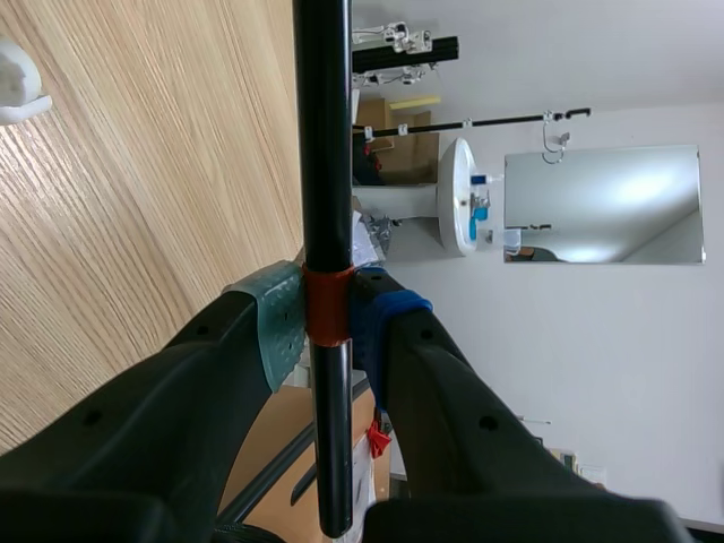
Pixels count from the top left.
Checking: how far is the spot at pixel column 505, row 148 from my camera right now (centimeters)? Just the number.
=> 245.1
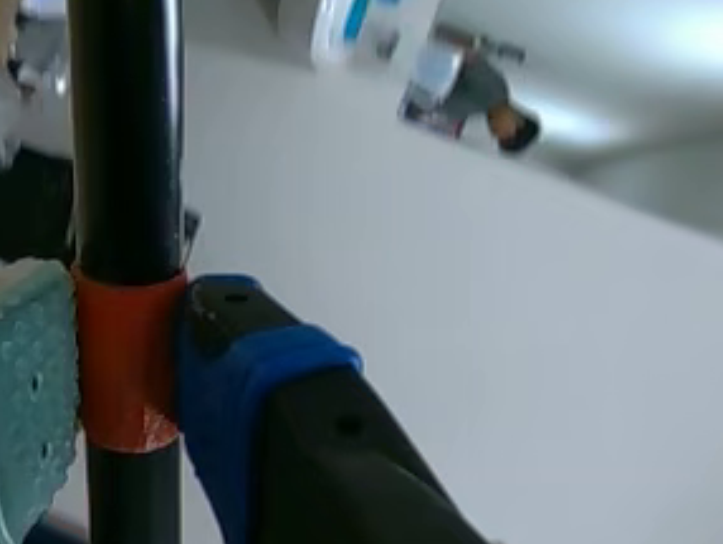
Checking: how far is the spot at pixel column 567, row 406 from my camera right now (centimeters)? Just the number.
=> 230.5
